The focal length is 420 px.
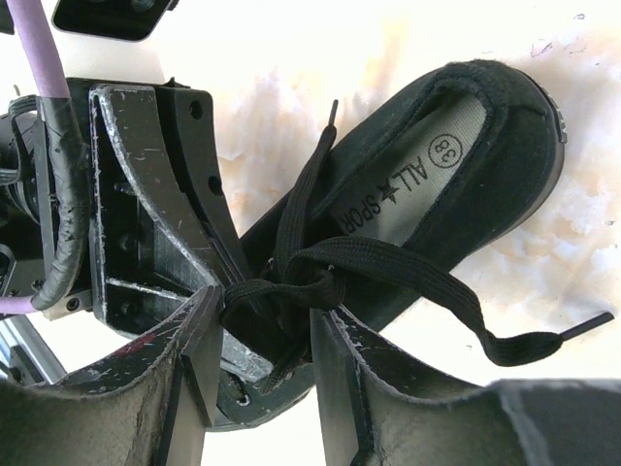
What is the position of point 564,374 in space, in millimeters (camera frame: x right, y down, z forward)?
(96, 54, 167)

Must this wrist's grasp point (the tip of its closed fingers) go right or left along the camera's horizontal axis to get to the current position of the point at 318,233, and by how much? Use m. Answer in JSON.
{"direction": "right", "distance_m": 0.020}

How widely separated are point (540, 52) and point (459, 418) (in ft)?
0.53

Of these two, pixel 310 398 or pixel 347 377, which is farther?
pixel 310 398

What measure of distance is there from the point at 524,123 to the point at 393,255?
52mm

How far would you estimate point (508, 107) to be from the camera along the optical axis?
0.12 metres

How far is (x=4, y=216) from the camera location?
20.3cm

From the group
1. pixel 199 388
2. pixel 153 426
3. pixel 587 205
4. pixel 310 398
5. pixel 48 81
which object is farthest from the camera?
pixel 310 398

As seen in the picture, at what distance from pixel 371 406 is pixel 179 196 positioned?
122mm

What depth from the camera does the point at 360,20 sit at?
19.8cm

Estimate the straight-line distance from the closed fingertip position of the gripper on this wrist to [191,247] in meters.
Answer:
0.03

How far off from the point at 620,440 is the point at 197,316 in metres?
0.09

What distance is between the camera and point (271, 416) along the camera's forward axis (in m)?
0.21

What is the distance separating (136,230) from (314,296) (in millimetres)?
87

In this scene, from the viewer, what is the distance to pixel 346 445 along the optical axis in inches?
3.03

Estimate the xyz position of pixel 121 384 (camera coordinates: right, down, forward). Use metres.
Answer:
(-0.030, 0.024, 0.064)

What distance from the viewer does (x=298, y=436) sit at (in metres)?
0.25

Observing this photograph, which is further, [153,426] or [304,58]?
[304,58]

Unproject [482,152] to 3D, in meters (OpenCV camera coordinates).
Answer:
(0.049, -0.023, 0.125)

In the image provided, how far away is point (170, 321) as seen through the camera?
0.341 feet

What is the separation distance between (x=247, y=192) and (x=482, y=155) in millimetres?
154

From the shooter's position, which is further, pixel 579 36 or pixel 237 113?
pixel 237 113

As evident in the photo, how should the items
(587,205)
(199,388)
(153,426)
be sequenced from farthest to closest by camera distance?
(587,205)
(199,388)
(153,426)

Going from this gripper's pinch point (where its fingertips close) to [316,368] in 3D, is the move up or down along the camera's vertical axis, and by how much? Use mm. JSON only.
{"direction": "down", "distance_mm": 18}

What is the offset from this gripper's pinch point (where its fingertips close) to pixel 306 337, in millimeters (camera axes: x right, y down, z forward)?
(15, 18, 10)

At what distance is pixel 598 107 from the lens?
15.1 cm

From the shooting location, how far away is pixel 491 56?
0.552 ft
